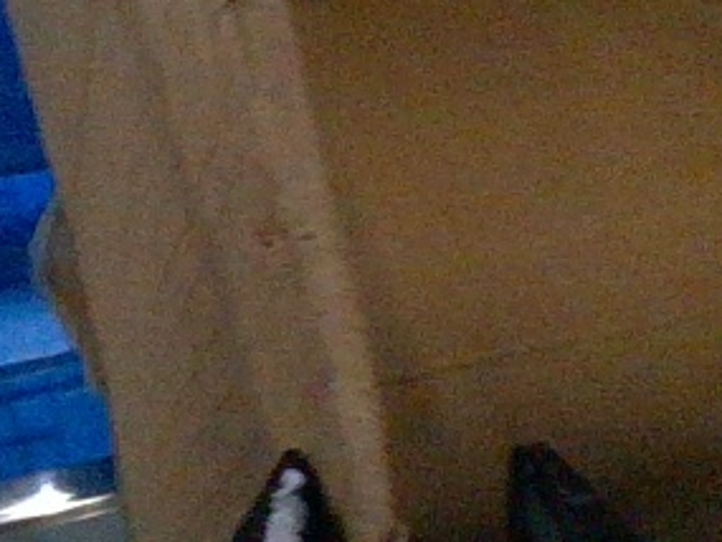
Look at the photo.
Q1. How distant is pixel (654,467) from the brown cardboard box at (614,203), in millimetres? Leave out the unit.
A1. 84

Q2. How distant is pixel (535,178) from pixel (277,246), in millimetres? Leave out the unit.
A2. 245

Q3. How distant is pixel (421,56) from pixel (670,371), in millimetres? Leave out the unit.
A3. 127

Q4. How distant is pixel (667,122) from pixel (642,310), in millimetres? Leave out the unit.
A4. 73

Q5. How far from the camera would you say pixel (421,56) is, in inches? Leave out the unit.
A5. 13.3

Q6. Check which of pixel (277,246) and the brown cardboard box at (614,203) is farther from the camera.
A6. brown cardboard box at (614,203)

